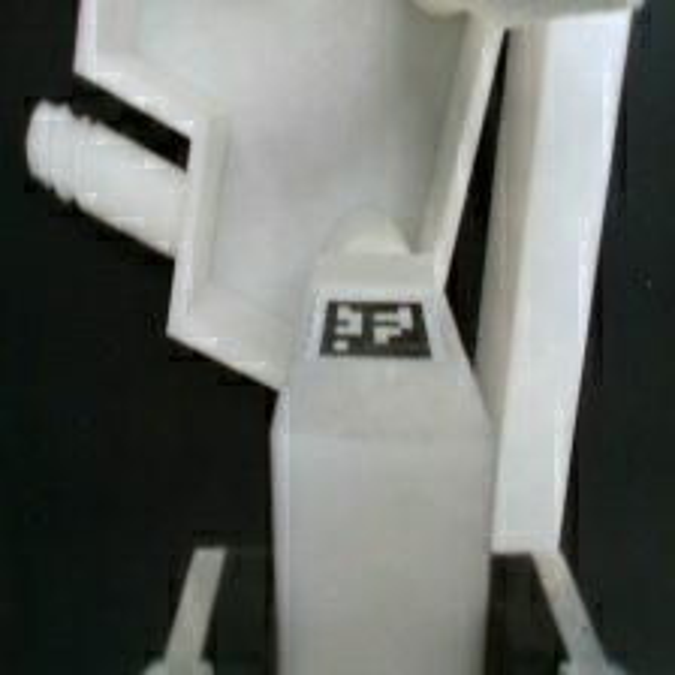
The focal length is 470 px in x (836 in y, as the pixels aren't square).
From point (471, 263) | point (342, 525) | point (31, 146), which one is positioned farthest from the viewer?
point (471, 263)

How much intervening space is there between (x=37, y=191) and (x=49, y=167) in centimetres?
2.6

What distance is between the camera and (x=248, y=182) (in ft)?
0.494

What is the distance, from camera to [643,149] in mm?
151

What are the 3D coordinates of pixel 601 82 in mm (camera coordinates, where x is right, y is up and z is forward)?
(65, 35, 120)

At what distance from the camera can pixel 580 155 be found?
0.123m

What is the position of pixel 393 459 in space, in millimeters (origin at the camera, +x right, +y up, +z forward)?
(7, -10, 65)

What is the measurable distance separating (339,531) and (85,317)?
127 millimetres

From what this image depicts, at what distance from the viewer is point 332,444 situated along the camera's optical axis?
6.5 centimetres

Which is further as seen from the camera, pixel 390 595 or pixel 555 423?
pixel 555 423

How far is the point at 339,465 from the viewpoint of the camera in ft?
0.215

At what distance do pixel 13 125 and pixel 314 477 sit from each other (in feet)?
0.451

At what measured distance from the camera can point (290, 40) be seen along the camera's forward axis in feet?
0.472

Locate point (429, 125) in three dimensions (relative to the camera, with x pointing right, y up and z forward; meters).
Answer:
(0.027, 0.036, 0.148)

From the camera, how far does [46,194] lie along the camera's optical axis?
152mm

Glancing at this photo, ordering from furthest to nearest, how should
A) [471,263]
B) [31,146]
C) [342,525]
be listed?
1. [471,263]
2. [31,146]
3. [342,525]

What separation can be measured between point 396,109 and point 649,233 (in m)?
0.086

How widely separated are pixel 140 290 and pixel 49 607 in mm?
80

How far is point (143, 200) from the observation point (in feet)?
0.441

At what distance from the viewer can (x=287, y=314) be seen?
0.516ft

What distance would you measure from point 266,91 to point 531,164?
0.078m

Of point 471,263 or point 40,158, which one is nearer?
point 40,158
